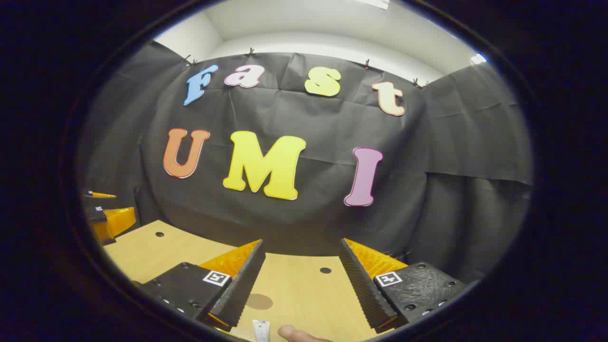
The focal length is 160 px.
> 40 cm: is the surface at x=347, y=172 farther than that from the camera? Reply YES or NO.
YES.
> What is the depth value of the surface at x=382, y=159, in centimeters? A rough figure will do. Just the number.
71
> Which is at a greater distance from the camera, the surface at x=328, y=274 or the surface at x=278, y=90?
surface at x=278, y=90
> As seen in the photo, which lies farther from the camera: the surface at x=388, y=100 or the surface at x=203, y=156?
surface at x=388, y=100
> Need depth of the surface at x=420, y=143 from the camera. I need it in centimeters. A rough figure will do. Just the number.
73
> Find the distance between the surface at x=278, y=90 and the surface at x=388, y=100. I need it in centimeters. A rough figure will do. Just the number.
70
